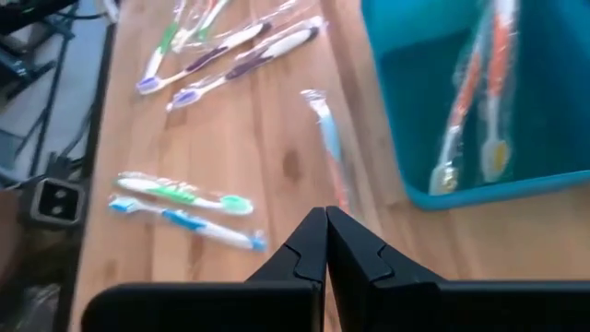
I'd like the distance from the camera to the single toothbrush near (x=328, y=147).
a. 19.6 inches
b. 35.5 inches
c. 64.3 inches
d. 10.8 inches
d. 10.8 inches
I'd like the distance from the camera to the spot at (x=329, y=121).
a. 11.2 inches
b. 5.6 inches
a. 11.2 inches
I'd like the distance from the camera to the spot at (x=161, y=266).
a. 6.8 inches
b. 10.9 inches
b. 10.9 inches
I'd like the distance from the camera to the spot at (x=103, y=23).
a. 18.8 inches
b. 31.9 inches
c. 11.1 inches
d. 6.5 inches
a. 18.8 inches
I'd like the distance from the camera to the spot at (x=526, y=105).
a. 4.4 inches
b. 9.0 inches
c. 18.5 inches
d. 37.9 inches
b. 9.0 inches
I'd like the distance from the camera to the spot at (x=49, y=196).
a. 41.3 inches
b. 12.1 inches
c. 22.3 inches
b. 12.1 inches
